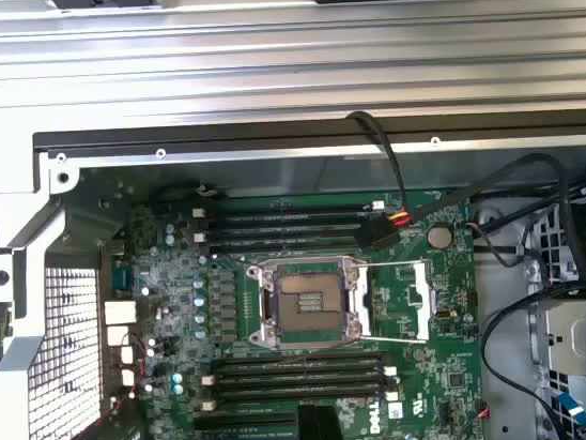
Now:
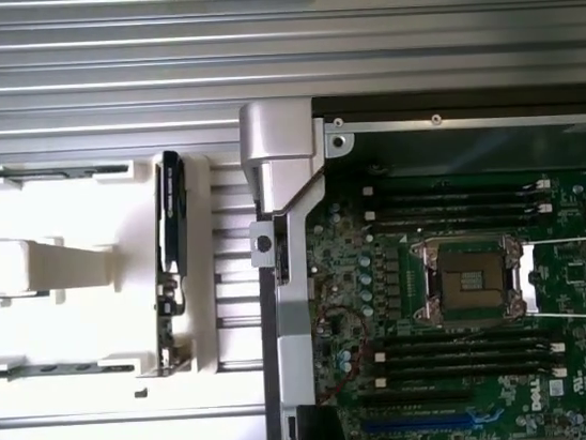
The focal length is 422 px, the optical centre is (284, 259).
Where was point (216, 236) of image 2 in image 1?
hidden
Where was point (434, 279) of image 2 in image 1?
[271, 301]
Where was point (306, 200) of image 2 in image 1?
[45, 234]
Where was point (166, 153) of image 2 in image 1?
out of view
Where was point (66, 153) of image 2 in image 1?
out of view
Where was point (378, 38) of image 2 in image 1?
[226, 55]
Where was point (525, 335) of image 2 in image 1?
[364, 357]
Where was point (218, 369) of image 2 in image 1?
hidden
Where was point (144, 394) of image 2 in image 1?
out of view
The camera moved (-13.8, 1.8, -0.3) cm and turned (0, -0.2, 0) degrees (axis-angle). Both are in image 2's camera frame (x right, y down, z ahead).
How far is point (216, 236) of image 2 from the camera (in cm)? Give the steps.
In image 1: hidden, so can't triangulate
Depth ≈ 38.1 cm
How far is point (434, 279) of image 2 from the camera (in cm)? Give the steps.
In image 1: (271, 301)
Lens distortion: small
Without the rotation = (271, 301) rotated by (0, 0.2, 0) degrees = (272, 301)
Disparity in x = 272 - 434 = -162 px
Pixels from centre = 272 - 284 = -12 px
Depth = (focal length * move right - pixels from centre * move ahead) / disparity = (422 * (-13.8) - (-12) * (-0.3)) / (-162) = (-5823.6 - 3.6) / (-162) = -5827.2 / (-162) = 36.0 cm
